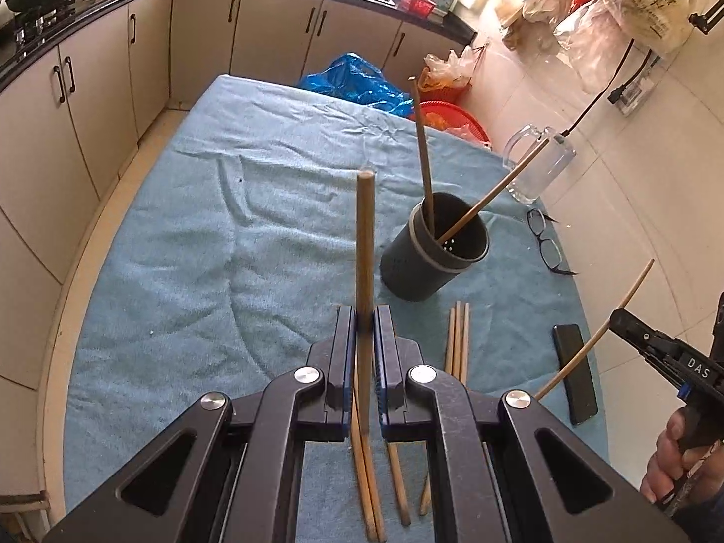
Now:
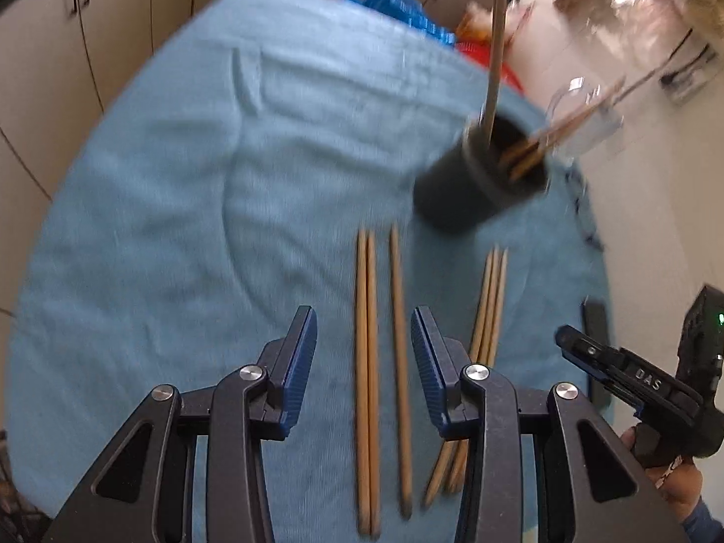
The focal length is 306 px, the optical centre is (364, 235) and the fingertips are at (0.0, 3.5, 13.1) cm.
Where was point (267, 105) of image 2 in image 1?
[252, 209]
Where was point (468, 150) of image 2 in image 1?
[414, 231]
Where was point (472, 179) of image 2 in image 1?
[421, 255]
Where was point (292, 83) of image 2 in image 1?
[270, 185]
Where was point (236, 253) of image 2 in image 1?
[246, 337]
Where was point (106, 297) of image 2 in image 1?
[149, 377]
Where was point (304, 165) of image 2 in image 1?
[289, 260]
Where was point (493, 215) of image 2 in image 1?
[450, 278]
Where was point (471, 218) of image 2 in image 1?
[430, 286]
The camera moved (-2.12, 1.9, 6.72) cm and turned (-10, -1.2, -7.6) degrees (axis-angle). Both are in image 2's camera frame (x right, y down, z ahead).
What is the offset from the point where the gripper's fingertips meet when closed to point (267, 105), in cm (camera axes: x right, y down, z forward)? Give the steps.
In image 1: (252, 209)
Lens distortion: too large to triangulate
Estimated depth ≈ 25.4 cm
Right of the camera ≈ -9.0 cm
Down from the camera ≈ -12.0 cm
From the fingertips = (right, down, depth) - fingertips = (-9.0, -12.0, 25.4) - (0.0, 3.5, 13.1) = (-9.0, -15.5, 12.3) cm
Between the fingers? no
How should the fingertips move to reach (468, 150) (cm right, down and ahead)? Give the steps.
In image 1: (414, 231)
Lens distortion: too large to triangulate
Estimated depth ≈ 20.6 cm
Right of the camera ≈ 7.5 cm
Down from the camera ≈ -6.2 cm
From the fingertips = (right, down, depth) - fingertips = (7.5, -6.2, 20.6) - (0.0, 3.5, 13.1) = (7.5, -9.7, 7.5) cm
Between the fingers? no
